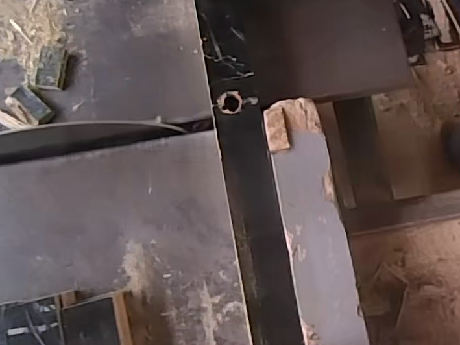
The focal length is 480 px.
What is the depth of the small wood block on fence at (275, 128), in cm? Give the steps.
Edge pixels: (272, 106), (280, 151)
Physical size ≈ 4.5 cm
Apparent size = sqrt((280 - 272)^2 + (151 - 106)^2) = 46 px
Distance = focal length * physical size / apparent size = 480 * 4.5 / 46 = 47.0 cm
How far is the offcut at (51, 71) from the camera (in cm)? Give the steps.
Edge pixels: (51, 45), (52, 91)
Physical size ≈ 5.1 cm
Apparent size = sqrt((52 - 51)^2 + (91 - 45)^2) = 46 px
Distance = focal length * physical size / apparent size = 480 * 5.1 / 46 = 53.2 cm
